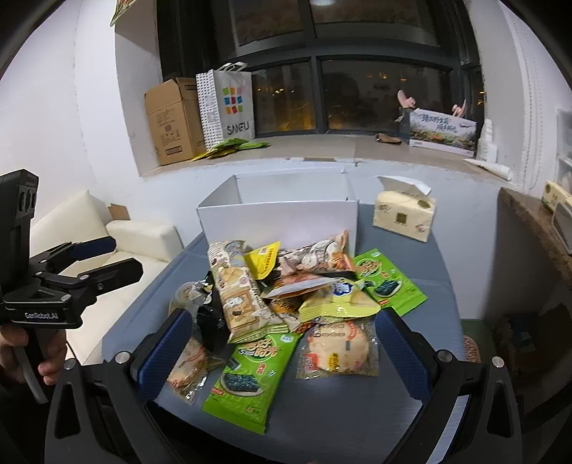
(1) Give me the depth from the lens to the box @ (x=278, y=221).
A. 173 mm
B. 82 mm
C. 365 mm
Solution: C
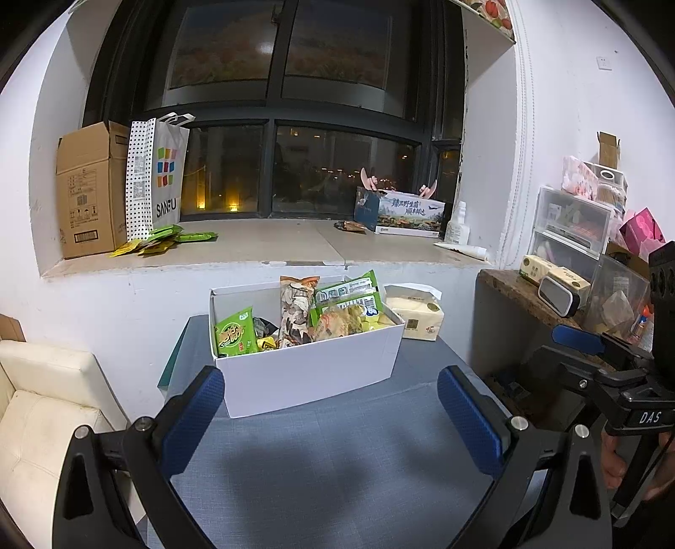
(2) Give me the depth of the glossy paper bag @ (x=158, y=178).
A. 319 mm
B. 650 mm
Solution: B
